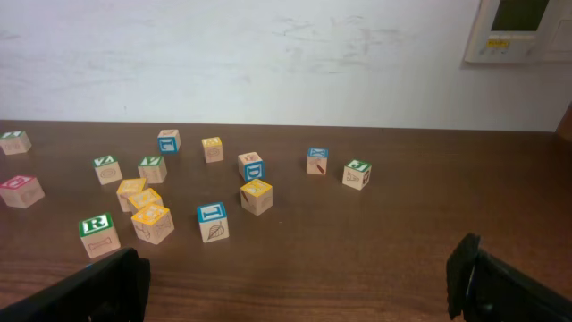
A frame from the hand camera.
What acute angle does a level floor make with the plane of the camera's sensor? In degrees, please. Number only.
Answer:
60
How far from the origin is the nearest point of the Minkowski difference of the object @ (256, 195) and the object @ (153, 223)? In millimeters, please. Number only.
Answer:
86
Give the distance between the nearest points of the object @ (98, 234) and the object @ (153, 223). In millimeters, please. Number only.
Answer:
17
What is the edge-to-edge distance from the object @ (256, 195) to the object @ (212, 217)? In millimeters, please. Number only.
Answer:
37
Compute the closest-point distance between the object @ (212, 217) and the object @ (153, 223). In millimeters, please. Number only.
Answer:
31
